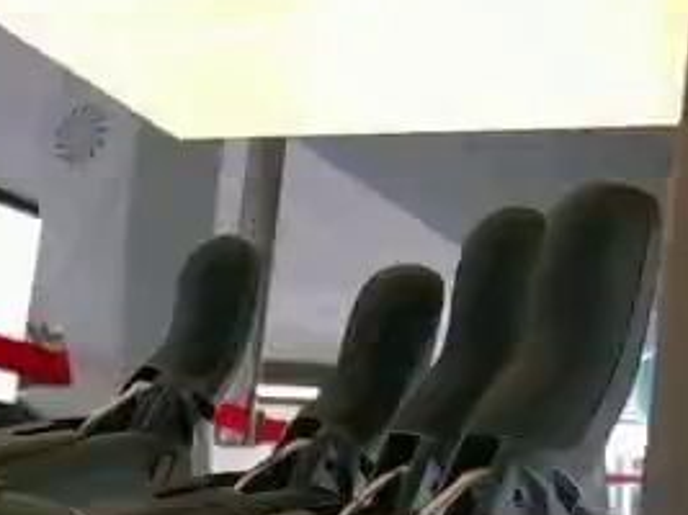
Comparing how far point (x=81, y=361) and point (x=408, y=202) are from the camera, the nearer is point (x=81, y=361).
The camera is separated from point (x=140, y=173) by 5.1 feet.
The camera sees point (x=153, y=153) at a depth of 5.1 feet.
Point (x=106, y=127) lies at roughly 5.2 feet from the camera.
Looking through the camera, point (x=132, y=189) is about 5.0 feet away.
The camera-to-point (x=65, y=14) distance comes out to 1.9 feet.
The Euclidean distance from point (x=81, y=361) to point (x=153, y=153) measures 1.0 feet.
